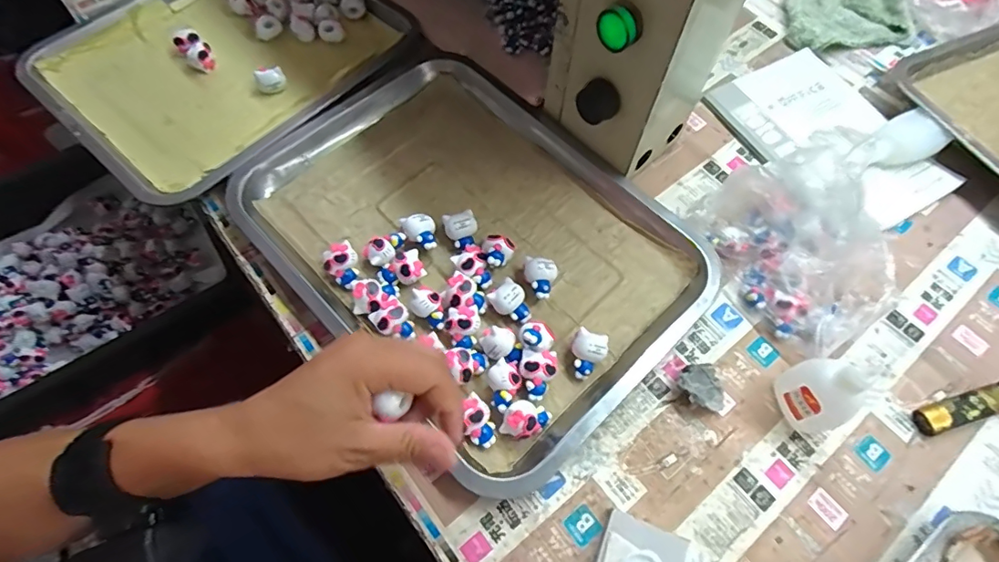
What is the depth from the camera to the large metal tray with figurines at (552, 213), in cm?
41.0
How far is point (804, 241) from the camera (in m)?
0.318
